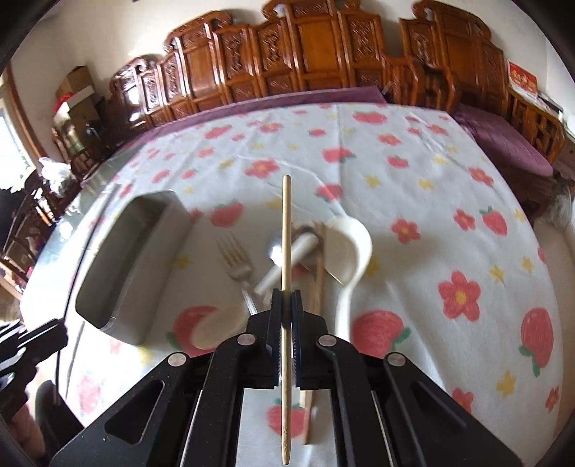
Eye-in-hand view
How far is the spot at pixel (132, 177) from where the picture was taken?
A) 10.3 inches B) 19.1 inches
B
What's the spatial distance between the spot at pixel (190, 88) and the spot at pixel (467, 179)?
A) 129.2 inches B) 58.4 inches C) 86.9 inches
B
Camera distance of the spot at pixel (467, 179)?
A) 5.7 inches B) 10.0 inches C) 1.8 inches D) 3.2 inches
B
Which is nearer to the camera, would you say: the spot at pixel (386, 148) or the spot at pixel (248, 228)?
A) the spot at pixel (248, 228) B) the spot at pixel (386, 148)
A
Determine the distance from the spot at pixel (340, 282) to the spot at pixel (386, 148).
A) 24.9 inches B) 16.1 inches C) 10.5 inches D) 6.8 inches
C
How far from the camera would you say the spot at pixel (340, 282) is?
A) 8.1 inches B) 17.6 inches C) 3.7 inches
A
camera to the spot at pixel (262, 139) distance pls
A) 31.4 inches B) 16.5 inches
B
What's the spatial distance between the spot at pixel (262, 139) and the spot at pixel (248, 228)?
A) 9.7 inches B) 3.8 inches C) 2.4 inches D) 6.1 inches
A
